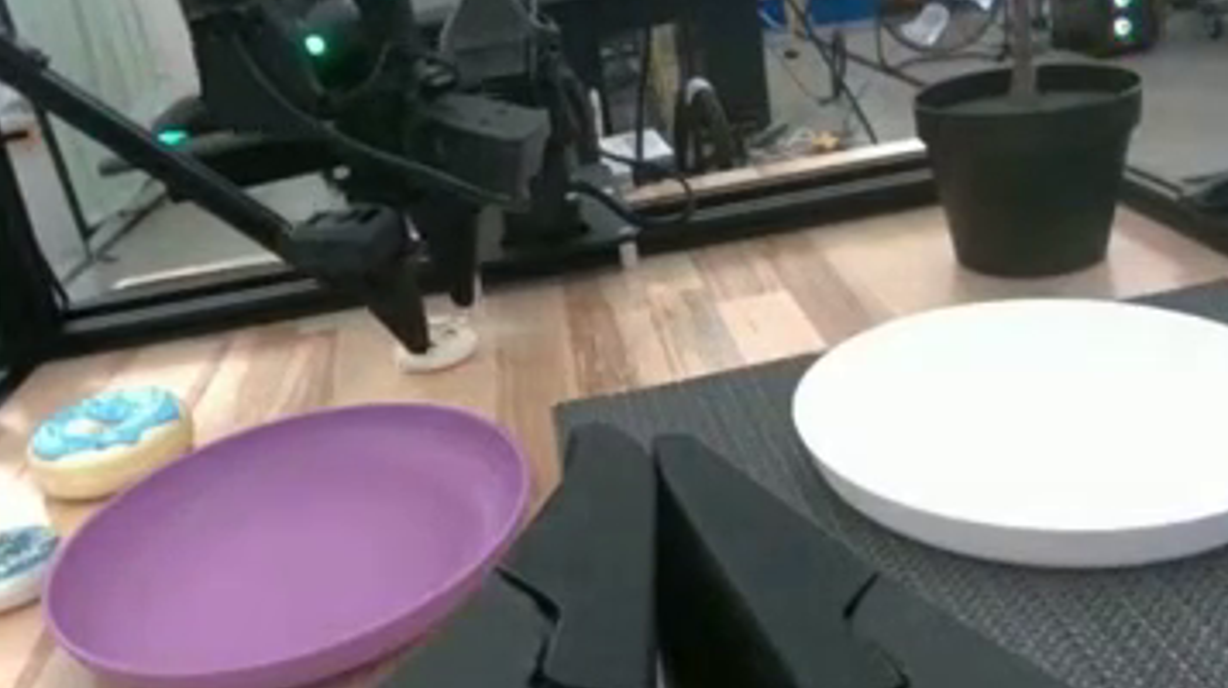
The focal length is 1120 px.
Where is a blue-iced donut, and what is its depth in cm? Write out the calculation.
Pixel: (118, 431)
Endpoints: (35, 477), (179, 405)
Size in the image = sqrt((179 - 35)**2 + (477 - 405)**2) = 161 px
True size ~ 7.6 cm
Depth = focal length * true size / size in the image = 1120 * 7.6 / 161 = 52.9 cm
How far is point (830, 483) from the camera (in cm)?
42.5
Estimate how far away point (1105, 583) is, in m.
0.37
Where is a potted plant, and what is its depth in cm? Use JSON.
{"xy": [1030, 122], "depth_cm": 57.4}
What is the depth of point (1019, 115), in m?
0.57
